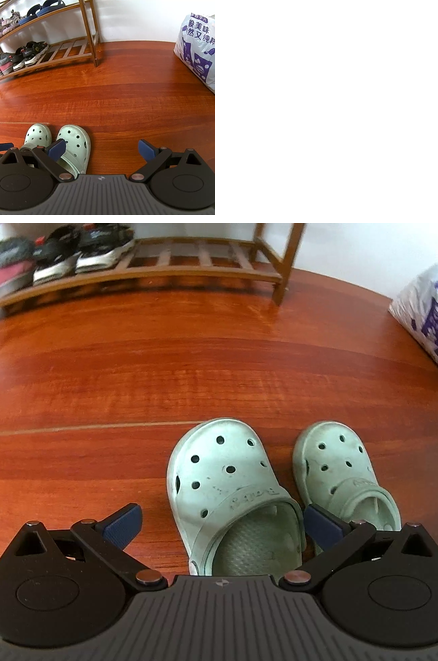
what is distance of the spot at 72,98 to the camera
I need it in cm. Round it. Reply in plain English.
38 centimeters, roughly.

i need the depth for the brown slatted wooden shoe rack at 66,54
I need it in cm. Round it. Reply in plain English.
Close to 47 centimeters.

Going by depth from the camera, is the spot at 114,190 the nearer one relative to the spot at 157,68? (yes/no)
yes

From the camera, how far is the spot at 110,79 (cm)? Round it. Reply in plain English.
That's 41 centimeters.

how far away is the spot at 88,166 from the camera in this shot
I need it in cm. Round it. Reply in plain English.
25 centimeters or so.

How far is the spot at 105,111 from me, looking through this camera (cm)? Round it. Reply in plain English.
It's about 33 centimeters away.

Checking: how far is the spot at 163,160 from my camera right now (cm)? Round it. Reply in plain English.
Approximately 7 centimeters.

